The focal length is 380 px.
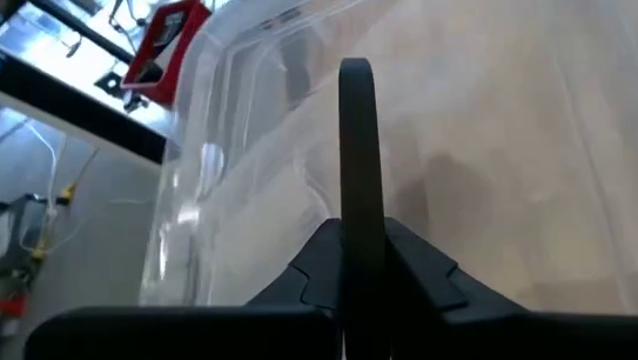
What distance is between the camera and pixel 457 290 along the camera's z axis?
0.065 meters

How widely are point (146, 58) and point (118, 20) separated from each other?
955 millimetres

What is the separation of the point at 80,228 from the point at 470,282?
266.8cm

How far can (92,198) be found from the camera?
2356 millimetres

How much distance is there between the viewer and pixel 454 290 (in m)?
0.066

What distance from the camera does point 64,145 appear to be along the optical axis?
9.556ft

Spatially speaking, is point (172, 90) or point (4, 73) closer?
point (4, 73)

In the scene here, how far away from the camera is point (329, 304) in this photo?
6.1cm

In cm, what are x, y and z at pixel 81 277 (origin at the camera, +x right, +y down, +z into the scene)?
(-129.4, 52.8, 205.6)

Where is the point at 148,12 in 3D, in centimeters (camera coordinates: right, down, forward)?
(-130.7, -128.4, 287.2)

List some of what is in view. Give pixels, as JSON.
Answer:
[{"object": "lid", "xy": [504, 101]}]

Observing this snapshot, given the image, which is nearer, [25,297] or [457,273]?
[457,273]

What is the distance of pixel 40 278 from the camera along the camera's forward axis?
229.3cm

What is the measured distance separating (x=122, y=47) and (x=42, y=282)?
1.681m

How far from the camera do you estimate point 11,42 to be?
10.441ft

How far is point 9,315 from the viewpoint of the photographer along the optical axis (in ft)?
7.265

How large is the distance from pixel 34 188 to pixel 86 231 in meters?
1.050

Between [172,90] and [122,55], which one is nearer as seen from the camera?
[172,90]
